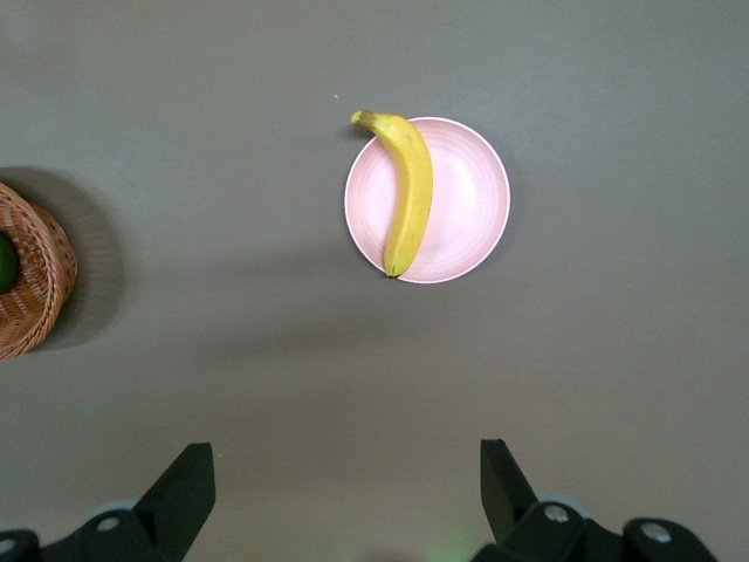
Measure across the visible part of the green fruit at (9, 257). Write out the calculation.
Real size: about 6.4 cm
Endpoints: (9, 239), (9, 289)
Size in pixels = 289 - 239 = 50 px
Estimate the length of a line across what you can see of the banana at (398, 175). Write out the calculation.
Real size: about 16.3 cm
Endpoints: (385, 114), (416, 252)
Size in pixels = sqrt((416 - 385)^2 + (252 - 114)^2) = 141 px
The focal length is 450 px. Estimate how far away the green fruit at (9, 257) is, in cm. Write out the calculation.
Depth = focal length * real size / size in pixels = 450 * 6.4 / 50 = 57.6 cm
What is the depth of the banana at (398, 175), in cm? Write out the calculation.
Depth = focal length * real size / size in pixels = 450 * 16.3 / 141 = 52.0 cm
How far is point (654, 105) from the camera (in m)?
0.520
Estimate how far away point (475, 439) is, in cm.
62.7
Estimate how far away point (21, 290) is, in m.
0.587
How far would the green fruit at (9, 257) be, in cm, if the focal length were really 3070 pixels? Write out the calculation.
Depth = focal length * real size / size in pixels = 3070 * 6.4 / 50 = 393.0 cm
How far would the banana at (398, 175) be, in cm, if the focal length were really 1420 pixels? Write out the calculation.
Depth = focal length * real size / size in pixels = 1420 * 16.3 / 141 = 164.2 cm
